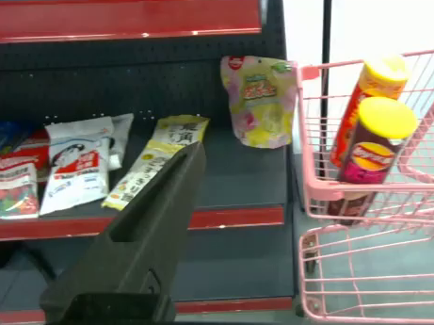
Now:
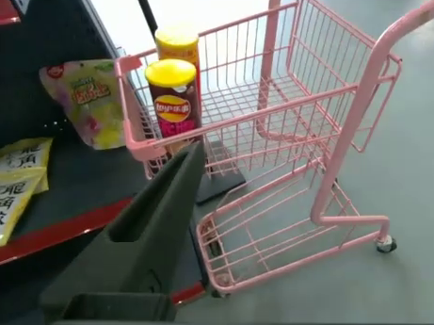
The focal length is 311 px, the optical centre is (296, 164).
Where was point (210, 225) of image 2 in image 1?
[313, 241]
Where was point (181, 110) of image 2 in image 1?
[381, 161]
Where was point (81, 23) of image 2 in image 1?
[274, 21]
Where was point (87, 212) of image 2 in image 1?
[225, 209]
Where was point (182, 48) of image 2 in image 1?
[391, 82]
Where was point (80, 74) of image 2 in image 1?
[256, 71]
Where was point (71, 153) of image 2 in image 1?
[219, 139]
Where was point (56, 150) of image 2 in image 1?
[209, 133]
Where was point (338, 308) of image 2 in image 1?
out of view
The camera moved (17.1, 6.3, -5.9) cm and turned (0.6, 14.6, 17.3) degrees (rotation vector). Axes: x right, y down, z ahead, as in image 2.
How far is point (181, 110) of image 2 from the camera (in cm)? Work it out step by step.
Match in image 1: (381, 161)
Lens distortion: small
With the camera's turn undone = (381, 161) rotated by (-0.6, -14.6, -17.3) degrees = (297, 152)
Shift in x = 297 − 181 = 116 px
Pixels from centre = 297 − 296 = 1 px
Depth = (focal length × move right − pixels from centre × move ahead) / shift = (311 × 17.1 − 1 × (-5.9)) / 116 = (5318.1 − (-5.9)) / 116 = 5324 / 116 = 45.9 cm
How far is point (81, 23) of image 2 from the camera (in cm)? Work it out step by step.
Match in image 1: (274, 21)
Lens distortion: small
With the camera's turn undone = (274, 21) rotated by (-0.6, -14.6, -17.3) degrees = (147, 41)
Shift in x = 147 − 81 = 66 px
Pixels from centre = 147 − 296 = -149 px
Depth = (focal length × move right − pixels from centre × move ahead) / shift = (311 × 17.1 − (-149) × (-5.9)) / 66 = (5318.1 − 879.1) / 66 = 4439 / 66 = 67.3 cm
